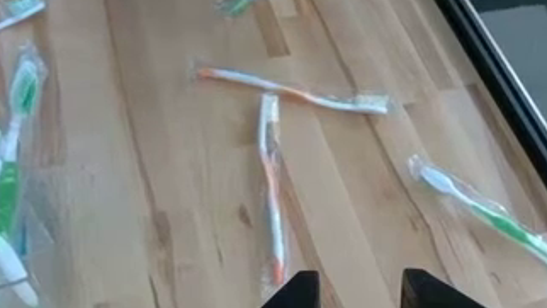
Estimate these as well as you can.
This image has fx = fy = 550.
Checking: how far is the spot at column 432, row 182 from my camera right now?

It's roughly 0.483 meters from the lens.

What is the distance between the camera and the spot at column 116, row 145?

I'd estimate 0.493 meters.

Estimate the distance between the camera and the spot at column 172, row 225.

That's 0.453 meters.

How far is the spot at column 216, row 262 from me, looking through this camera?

About 0.436 meters.

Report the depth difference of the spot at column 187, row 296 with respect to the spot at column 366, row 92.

-0.126 meters, approximately.

